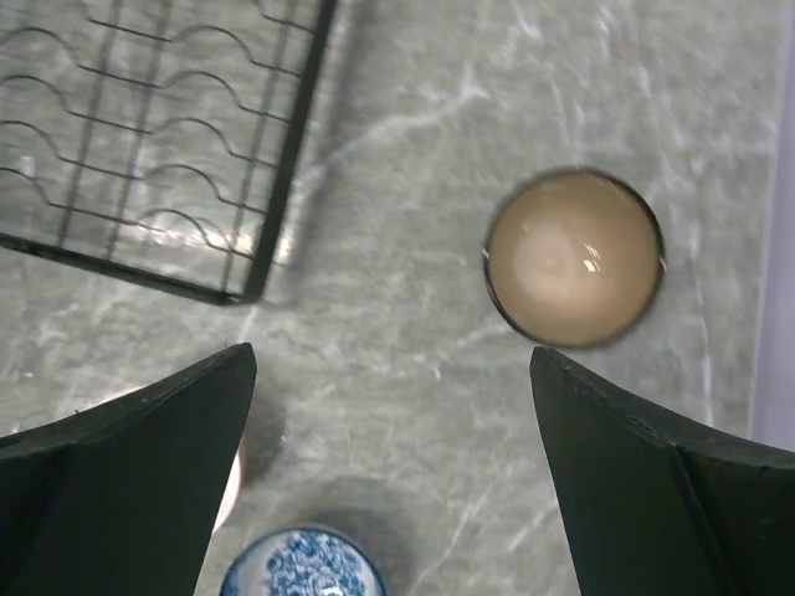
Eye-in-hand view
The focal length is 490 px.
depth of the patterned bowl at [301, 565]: 38.5cm
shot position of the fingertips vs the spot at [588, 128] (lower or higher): lower
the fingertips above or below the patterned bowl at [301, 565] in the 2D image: above
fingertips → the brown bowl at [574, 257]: 25.5cm
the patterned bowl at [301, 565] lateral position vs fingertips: left: 7.8cm
